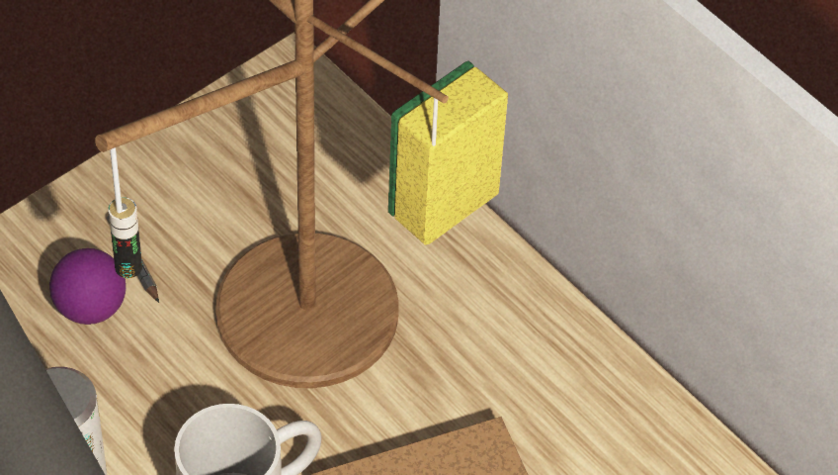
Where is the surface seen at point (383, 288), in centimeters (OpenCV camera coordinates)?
(-2.6, 3.8, 193.9)

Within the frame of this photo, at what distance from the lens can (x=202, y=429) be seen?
5.881 ft

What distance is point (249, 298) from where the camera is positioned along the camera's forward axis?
193.0cm

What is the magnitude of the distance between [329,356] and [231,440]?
0.121 metres

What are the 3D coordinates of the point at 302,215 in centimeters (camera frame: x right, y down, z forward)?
(-8.3, -1.6, 183.1)

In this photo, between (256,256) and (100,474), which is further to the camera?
(256,256)

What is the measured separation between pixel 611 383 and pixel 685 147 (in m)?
0.248

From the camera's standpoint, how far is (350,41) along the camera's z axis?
1.639 meters

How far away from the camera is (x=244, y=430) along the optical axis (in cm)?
180.3

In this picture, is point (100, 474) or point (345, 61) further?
point (345, 61)

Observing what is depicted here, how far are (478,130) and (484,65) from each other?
1.967 feet

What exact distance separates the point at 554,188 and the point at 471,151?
0.606m

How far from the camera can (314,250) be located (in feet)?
6.141

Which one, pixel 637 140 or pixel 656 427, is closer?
pixel 656 427

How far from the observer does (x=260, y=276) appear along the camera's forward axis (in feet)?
6.373

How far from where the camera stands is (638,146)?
212.3 cm

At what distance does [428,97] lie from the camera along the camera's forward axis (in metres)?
1.659
